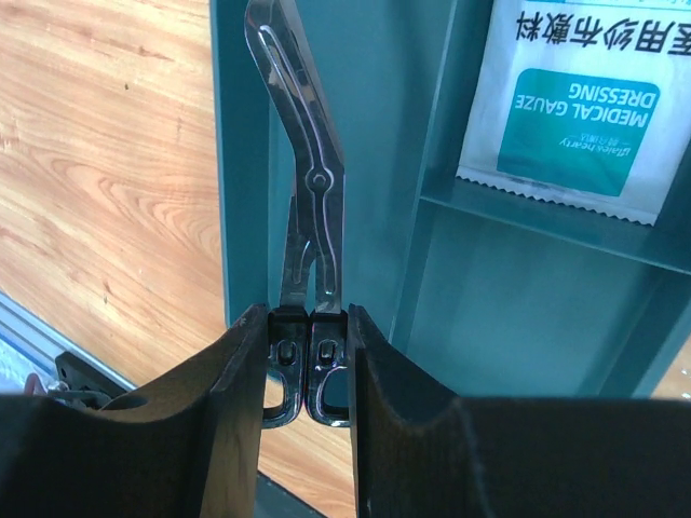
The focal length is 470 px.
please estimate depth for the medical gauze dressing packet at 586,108 About 0.130 m
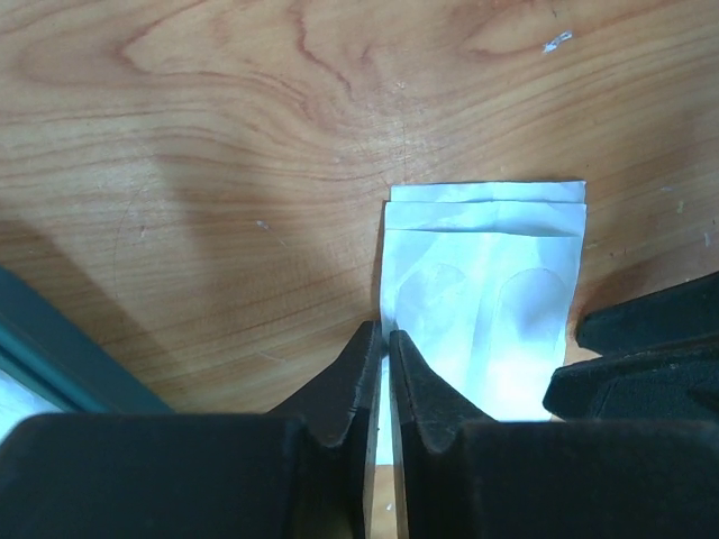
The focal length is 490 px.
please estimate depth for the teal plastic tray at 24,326 About 0.107 m
